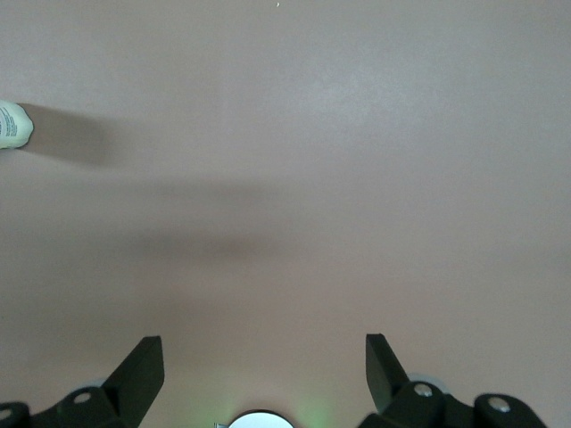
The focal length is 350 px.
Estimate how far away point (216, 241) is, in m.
0.58
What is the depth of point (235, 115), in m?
0.54
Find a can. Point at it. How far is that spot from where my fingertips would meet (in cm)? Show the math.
Where the fingertips would meet: at (264, 341), depth ≈ 16.4 cm
Can: at (13, 125), depth ≈ 49.5 cm
Ahead = object depth - fingertip depth = 49.5 - 16.4 = 33.1 cm
Right of the fingertips ≈ -38.6 cm
Down from the fingertips ≈ -19.0 cm
Total distance = √(ahead² + right² + down²) = √(33.1² + (-38.6)² + (-19.0)²) = 54.3 cm
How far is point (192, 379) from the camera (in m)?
0.64
